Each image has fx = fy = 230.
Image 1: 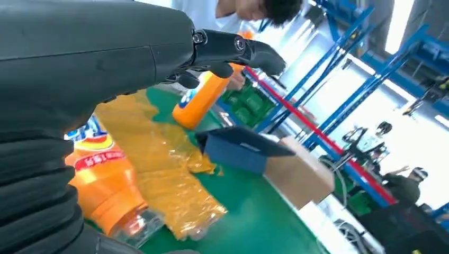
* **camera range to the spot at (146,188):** 33.1 cm
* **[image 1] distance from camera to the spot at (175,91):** 74.1 cm
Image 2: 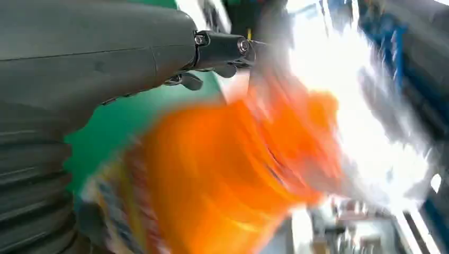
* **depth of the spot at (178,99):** 58.0 cm
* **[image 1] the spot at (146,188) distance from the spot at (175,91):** 46.3 cm
